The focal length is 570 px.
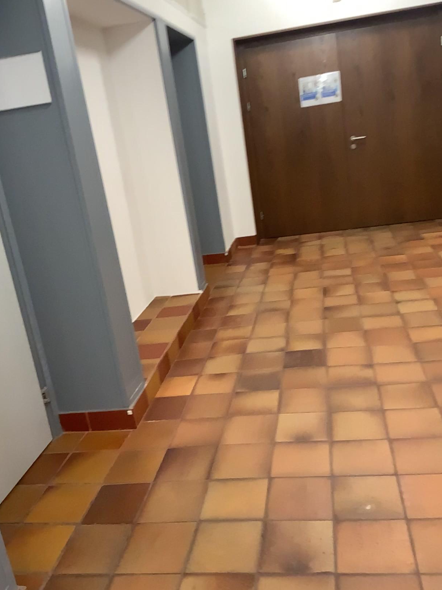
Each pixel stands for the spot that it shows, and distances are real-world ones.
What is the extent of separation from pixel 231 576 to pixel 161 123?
10.7 ft

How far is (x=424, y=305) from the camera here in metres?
3.86

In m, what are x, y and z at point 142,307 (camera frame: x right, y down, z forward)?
(-0.62, 0.10, 4.49)

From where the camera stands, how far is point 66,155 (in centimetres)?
253

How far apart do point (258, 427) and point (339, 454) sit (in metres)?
0.45

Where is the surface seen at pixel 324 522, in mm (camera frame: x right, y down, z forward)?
(363, 801, 2042)

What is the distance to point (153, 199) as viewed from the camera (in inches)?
176

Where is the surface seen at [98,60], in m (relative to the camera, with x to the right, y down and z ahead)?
(-0.90, -1.72, 4.17)

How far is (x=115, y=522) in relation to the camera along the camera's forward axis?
221 cm

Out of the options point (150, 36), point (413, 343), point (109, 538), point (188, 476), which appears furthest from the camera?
point (150, 36)

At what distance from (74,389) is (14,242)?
79 cm

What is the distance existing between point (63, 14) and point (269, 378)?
2.08 meters

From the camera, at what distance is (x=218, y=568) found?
190 cm

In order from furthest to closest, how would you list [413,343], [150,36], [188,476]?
[150,36], [413,343], [188,476]

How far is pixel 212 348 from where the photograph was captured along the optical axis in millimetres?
3715

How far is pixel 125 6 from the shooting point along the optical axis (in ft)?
11.5

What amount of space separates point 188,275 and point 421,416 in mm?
2460

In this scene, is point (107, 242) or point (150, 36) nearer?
point (107, 242)

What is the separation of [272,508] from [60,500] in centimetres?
89

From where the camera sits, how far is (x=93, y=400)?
2927 millimetres

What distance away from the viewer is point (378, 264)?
16.2 ft

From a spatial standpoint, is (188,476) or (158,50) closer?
(188,476)

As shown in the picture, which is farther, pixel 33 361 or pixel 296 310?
pixel 296 310
